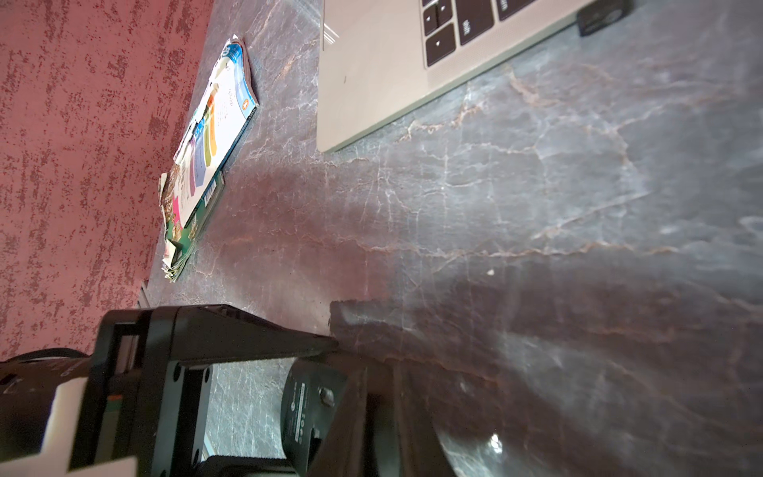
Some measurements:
- Would the hand remain short of the laptop located at (401, 50) following a 300mm forward move along its axis? Write 1 for yes and 0 for no.
- 0
- Which horizontal and vertical shift centers the end effector on the laptop located at (401, 50)?
- right: 13mm; up: 107mm
